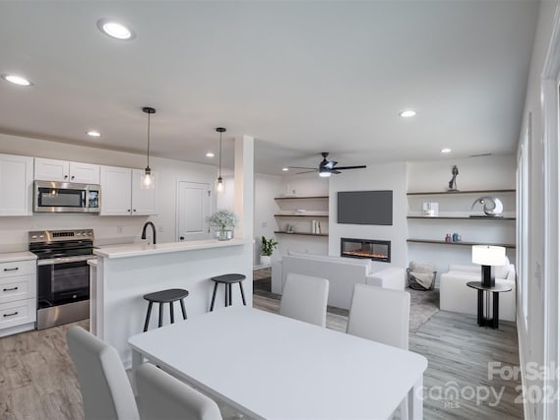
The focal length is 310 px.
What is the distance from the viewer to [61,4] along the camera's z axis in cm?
151

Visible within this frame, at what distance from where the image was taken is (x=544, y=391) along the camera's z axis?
4.50 feet

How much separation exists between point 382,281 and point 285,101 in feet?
9.09

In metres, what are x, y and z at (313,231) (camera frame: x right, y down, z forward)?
(0.90, 0.59, 8.38)

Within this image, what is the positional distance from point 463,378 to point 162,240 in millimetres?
4979

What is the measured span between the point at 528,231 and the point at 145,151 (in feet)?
17.3

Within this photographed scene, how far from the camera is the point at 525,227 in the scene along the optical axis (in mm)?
3488

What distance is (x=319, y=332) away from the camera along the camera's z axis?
1.97 meters

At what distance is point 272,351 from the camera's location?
1697 mm

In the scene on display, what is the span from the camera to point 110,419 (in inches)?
48.6

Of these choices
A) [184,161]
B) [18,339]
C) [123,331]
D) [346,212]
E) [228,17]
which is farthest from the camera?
[346,212]

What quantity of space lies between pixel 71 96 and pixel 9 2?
4.38 feet

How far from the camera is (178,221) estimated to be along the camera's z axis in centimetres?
603

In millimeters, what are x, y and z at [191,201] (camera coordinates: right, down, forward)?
(-1807, -178, 6273)

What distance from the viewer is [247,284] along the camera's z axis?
4.13m

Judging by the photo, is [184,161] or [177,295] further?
[184,161]

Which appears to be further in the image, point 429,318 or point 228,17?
point 429,318

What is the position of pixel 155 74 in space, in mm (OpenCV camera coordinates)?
(-929, -1015, 2302)

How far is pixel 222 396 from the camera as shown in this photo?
1301mm

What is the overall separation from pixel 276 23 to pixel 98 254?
2421 millimetres

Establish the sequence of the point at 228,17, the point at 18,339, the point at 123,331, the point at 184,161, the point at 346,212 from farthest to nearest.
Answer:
1. the point at 346,212
2. the point at 184,161
3. the point at 18,339
4. the point at 123,331
5. the point at 228,17

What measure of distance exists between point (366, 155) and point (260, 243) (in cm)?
389

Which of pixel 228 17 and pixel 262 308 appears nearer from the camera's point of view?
pixel 228 17
